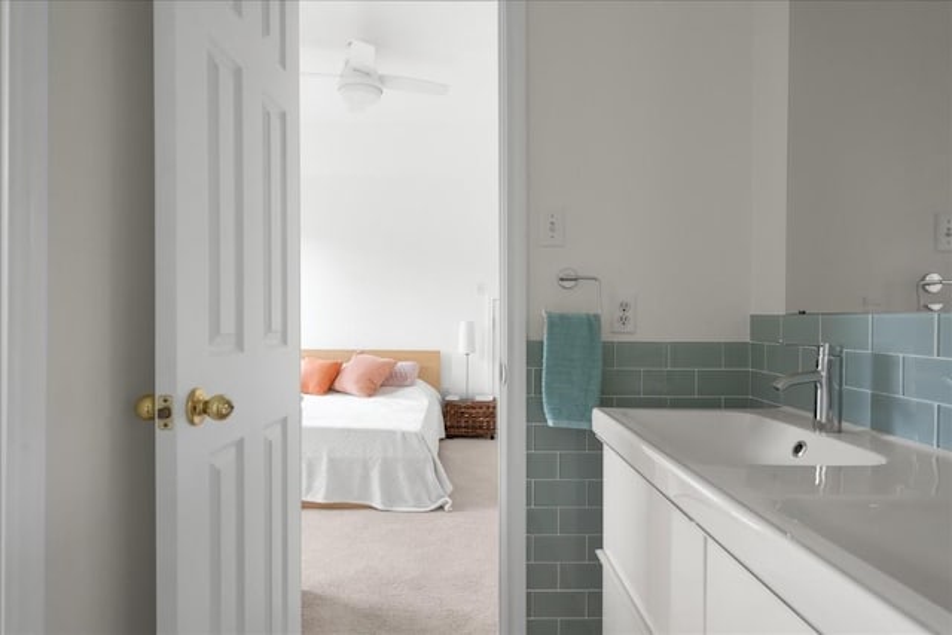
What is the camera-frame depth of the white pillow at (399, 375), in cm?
522.3
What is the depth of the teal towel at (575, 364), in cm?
163.5
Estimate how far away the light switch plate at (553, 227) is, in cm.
168.6
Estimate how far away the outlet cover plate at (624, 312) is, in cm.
170.1
